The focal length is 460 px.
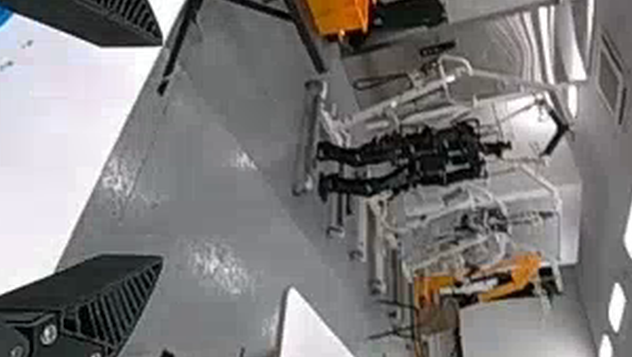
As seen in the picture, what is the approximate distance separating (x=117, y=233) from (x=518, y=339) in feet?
30.889

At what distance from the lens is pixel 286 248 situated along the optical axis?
283.5 centimetres

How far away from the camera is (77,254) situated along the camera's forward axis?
1417 mm

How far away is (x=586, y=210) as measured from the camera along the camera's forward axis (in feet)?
23.204

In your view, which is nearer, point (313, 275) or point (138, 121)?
point (138, 121)

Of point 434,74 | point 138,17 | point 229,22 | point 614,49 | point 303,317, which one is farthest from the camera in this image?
point 614,49

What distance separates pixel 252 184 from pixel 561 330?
8704 millimetres

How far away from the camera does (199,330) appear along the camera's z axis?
6.308ft

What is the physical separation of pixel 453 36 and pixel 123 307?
15.918 ft

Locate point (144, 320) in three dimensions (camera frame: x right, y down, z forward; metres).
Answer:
(-0.598, 0.493, 1.638)

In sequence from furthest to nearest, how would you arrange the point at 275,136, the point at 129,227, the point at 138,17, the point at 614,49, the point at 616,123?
the point at 616,123 → the point at 614,49 → the point at 275,136 → the point at 129,227 → the point at 138,17

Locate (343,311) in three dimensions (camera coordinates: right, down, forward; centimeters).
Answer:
(21.1, 102.2, 360.9)

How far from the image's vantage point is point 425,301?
6272 mm

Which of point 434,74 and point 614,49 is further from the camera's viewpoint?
point 614,49

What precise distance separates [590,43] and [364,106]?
2.516 m

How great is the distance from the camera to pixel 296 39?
3.532 metres

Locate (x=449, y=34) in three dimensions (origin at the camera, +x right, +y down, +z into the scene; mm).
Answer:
(1349, -1460, 4550)

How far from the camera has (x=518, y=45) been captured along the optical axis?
453.8 centimetres

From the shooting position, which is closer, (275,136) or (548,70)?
(275,136)

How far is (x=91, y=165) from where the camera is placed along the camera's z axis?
1.635 ft

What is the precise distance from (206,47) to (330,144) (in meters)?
1.284

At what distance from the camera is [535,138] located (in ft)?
16.047

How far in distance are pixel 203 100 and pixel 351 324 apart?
2.321m
